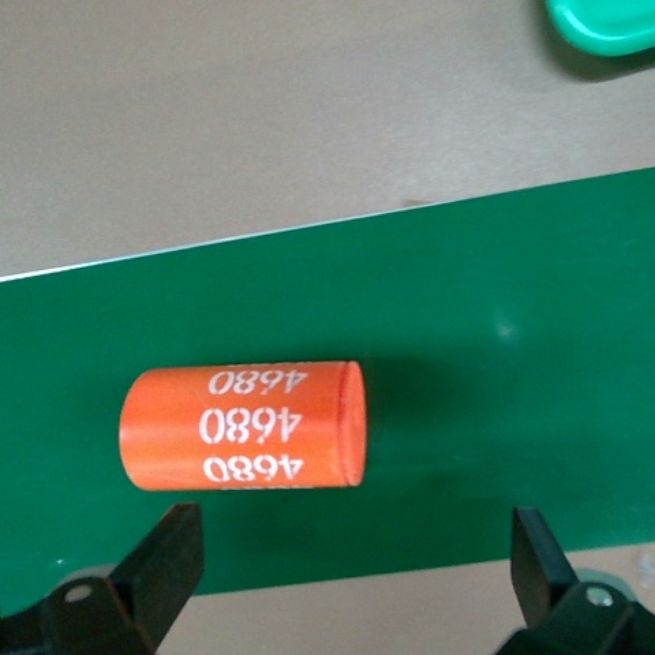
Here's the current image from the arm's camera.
How far ahead of the fingertips is the orange cylinder at (243, 427), measured along the gripper's pointing direction? Tell me briefly. 16 mm more.
Based on the wrist camera, what up or down move of the end effector aligns it with the orange cylinder at (243, 427)? Answer in a sentence. It's 25 mm up.
Is the orange cylinder at (243, 427) on the gripper's right or left side? Tell me briefly. Left.
